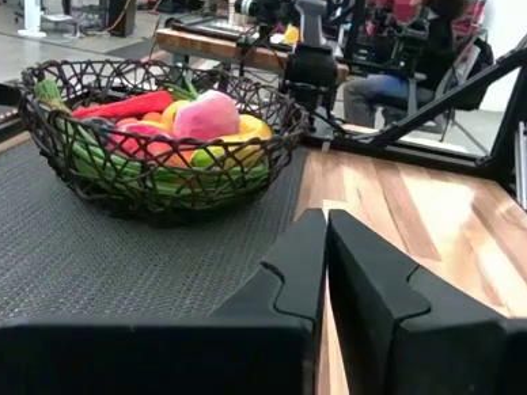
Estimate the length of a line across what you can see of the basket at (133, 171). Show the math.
True size ~ 25.8 cm
Opposite edges: (34, 139), (298, 139)
Apparent size = 298 - 34 = 264 px
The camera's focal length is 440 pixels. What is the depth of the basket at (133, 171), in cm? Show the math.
Depth = focal length * true size / apparent size = 440 * 25.8 / 264 = 43.0 cm
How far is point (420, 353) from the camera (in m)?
0.050
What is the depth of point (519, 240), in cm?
56.1
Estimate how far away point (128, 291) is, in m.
0.341
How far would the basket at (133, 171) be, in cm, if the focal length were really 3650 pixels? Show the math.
Depth = focal length * true size / apparent size = 3650 * 25.8 / 264 = 356.7 cm
